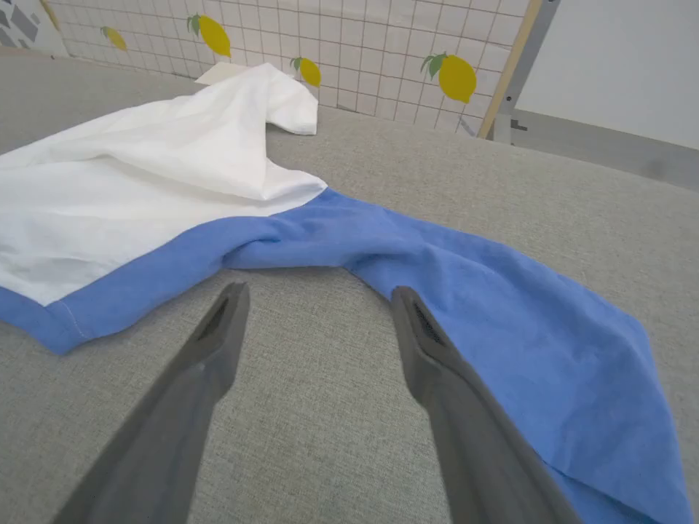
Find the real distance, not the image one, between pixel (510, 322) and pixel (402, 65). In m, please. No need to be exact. 0.73 metres.
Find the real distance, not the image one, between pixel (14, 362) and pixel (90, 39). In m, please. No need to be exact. 1.20 metres.
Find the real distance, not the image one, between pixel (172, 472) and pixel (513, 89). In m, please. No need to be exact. 1.05 metres.
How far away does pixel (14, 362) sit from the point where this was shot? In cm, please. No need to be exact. 19 centimetres.
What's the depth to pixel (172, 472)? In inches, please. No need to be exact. 2 inches.
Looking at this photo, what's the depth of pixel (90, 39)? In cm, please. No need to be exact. 95 centimetres.
